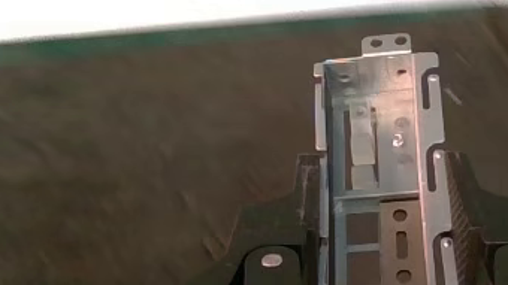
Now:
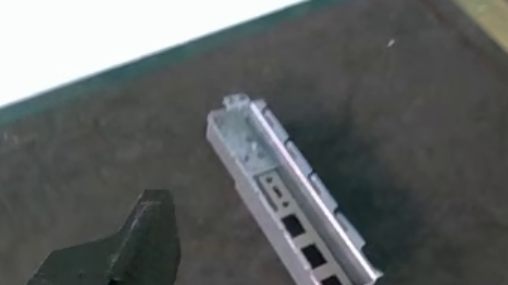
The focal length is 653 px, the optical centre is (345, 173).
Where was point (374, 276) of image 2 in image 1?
out of view
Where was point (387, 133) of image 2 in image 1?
hidden
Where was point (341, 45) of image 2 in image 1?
hidden
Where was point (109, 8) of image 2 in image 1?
out of view
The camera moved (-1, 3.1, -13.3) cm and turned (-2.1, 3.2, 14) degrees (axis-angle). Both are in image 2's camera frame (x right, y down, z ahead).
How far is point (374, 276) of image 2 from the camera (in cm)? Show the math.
In image 1: out of view, so can't triangulate
Estimated depth ≈ 32.3 cm
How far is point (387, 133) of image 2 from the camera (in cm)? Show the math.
In image 1: hidden, so can't triangulate
Estimated depth ≈ 42.7 cm
